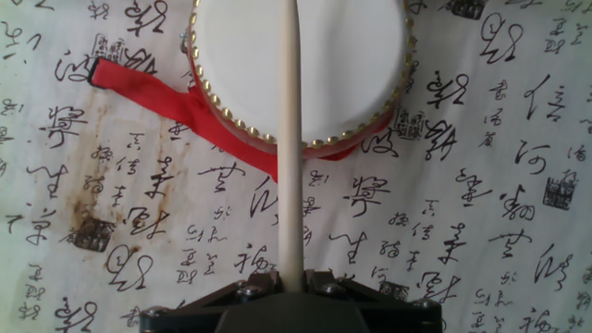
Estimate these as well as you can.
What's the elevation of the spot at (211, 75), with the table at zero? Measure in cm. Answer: 11.0 cm
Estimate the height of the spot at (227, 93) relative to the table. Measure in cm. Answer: 11.1 cm
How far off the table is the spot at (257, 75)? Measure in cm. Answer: 11.4 cm
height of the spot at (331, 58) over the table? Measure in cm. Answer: 11.4 cm
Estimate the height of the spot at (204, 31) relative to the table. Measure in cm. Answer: 11.1 cm
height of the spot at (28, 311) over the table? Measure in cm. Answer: 0.0 cm
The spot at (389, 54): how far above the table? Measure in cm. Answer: 11.3 cm
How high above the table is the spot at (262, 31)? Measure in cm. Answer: 11.5 cm
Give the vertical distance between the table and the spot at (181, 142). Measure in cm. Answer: 0.0 cm
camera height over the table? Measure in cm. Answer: 41.2 cm
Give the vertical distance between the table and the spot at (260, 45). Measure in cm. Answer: 11.5 cm
